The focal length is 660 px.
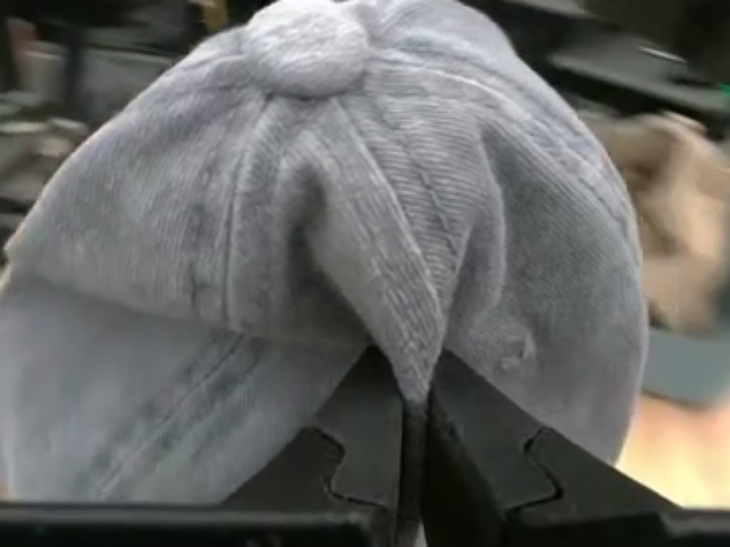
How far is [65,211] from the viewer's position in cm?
10.8

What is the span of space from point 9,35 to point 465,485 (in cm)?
337.0

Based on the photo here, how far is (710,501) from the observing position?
0.480 metres

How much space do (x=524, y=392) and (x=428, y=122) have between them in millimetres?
54

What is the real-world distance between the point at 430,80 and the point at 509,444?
6.4 centimetres

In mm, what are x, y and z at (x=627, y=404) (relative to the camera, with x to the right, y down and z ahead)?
(51, 25, 130)

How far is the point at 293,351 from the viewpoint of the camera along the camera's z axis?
105mm

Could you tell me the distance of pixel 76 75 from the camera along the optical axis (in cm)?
262.1

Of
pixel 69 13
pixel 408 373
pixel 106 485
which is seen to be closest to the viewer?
pixel 408 373

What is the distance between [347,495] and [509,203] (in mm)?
67

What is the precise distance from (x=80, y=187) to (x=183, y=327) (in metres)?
0.029

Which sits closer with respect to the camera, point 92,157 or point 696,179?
point 92,157

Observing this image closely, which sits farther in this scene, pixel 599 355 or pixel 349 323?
pixel 599 355

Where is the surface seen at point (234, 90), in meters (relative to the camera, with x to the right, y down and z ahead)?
(-0.021, -0.030, 0.104)

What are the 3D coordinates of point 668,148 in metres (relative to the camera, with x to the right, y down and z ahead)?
(0.253, -0.105, 0.562)

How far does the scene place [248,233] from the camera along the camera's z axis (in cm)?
9.9

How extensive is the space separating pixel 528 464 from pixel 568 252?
5.7 cm

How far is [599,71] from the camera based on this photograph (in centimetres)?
109.8

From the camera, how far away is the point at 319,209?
9.9 centimetres

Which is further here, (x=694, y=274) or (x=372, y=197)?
(x=694, y=274)

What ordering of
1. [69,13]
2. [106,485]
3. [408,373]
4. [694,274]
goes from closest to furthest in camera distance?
[408,373] < [106,485] < [694,274] < [69,13]

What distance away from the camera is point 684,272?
20.14 inches

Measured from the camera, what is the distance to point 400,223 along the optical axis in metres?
0.096
